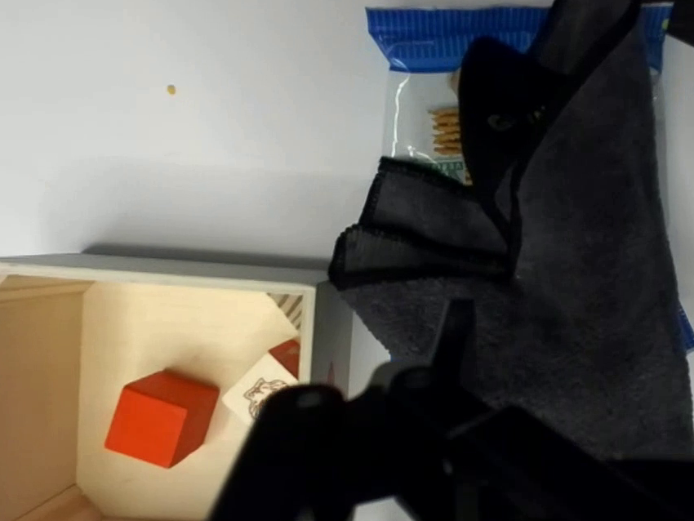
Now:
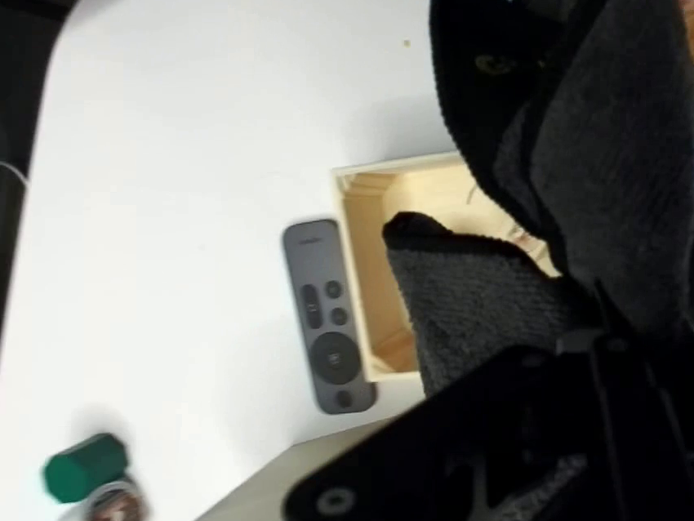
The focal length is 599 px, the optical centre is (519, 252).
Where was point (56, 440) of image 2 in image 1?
out of view
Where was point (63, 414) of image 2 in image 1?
out of view
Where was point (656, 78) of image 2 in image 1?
moved
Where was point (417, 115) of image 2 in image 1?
[162, 189]
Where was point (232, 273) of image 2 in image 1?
out of view
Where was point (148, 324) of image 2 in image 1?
out of view
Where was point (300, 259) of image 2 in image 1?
out of view
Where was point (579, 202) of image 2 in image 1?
moved
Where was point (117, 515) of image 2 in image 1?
out of view
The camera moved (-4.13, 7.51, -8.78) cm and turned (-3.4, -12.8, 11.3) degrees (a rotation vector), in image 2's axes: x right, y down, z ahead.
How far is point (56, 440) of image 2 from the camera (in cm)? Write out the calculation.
Match in image 1: out of view, so can't triangulate
Estimated depth ~ 49.7 cm
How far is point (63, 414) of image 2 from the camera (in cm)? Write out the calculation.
Match in image 1: out of view, so can't triangulate
Estimated depth ~ 49.3 cm
